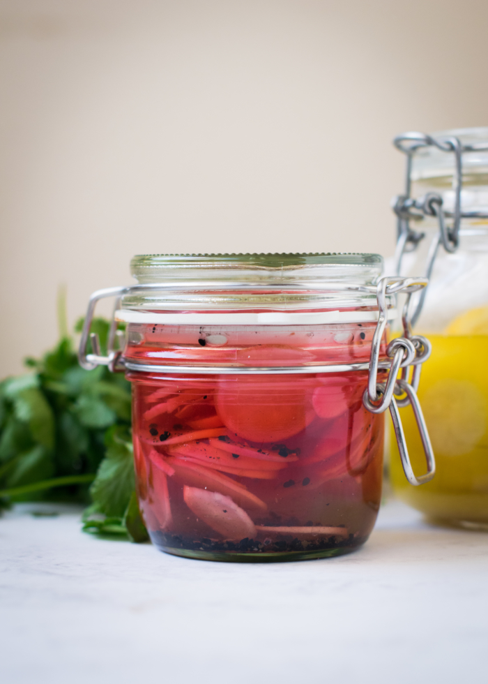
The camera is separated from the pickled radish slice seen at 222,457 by 40.8 centimetres.
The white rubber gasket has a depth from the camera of 40.9 centimetres.
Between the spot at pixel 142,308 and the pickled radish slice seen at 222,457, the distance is 6.7 centimetres.
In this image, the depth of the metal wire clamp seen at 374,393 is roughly 42.0 centimetres.
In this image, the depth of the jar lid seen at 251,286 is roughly 41.4 centimetres.
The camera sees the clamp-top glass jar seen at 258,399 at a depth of 41.0 centimetres.
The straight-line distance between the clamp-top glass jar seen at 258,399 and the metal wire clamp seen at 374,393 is 4.4 centimetres.
